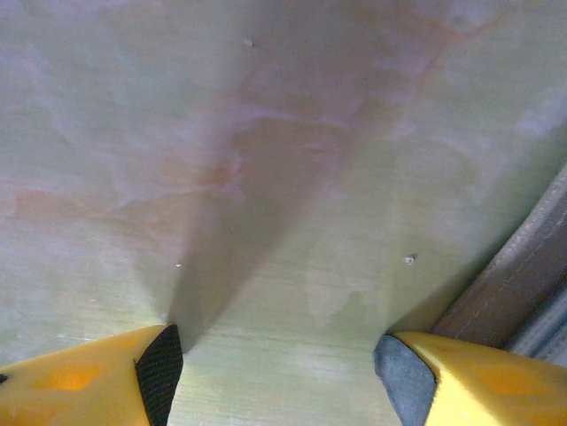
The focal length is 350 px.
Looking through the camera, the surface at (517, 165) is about 65 mm away.
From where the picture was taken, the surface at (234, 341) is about 91 mm away.
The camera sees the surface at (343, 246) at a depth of 76 mm.
